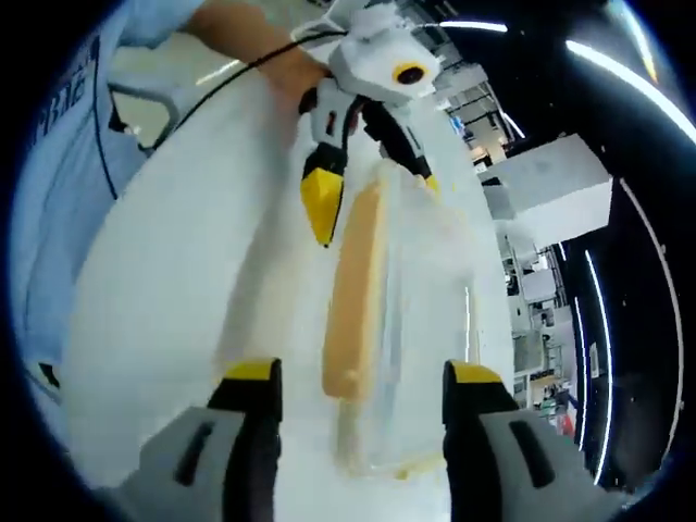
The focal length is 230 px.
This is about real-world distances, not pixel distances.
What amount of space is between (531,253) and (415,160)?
8.965 feet

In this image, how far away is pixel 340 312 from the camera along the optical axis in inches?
3.59

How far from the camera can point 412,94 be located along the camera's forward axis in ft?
0.513

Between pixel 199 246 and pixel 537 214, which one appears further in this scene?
pixel 537 214

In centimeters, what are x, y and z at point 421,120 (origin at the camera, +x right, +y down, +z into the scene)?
(19.8, -48.1, 64.2)

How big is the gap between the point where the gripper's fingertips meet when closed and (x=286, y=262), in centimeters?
8.6

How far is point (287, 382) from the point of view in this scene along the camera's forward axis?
123 mm

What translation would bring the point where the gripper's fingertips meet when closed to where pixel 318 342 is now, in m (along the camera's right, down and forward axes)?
(-0.042, -0.001, 0.022)

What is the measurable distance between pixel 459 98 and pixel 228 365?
21.635ft

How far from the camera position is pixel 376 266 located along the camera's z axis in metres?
0.094

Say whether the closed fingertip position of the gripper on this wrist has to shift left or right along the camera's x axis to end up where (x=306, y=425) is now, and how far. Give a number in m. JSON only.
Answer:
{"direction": "left", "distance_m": 0.048}

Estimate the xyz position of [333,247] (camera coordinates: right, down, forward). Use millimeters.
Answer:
(-24, -13, 186)

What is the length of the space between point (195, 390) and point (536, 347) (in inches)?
89.78

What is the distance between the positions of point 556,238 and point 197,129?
3.952 m

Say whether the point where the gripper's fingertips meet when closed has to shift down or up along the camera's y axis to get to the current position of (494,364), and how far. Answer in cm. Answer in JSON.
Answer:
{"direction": "down", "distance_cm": 21.3}

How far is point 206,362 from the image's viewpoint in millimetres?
91

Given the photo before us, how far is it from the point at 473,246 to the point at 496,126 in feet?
16.452

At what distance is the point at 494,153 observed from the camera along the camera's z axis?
3.177 m

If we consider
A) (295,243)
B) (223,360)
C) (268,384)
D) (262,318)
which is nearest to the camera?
(268,384)

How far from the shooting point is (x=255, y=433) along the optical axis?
53 mm

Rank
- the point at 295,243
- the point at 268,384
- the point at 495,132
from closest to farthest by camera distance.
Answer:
the point at 268,384, the point at 295,243, the point at 495,132

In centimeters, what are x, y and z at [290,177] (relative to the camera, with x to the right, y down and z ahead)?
(-5.8, -7.0, 17.2)

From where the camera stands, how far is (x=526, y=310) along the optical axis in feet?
6.176

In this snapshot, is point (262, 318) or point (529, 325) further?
point (529, 325)

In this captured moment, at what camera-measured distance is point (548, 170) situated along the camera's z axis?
7.054 feet

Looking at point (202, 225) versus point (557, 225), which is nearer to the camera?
point (202, 225)

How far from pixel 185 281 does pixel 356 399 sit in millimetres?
103
